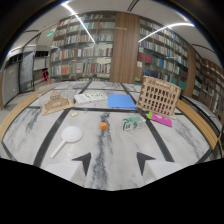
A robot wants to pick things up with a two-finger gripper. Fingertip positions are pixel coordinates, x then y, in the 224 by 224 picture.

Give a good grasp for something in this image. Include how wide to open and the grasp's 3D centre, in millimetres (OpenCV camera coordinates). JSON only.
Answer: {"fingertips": [[98, 127], [108, 127]], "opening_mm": 53, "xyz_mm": [-48, 80, 459]}

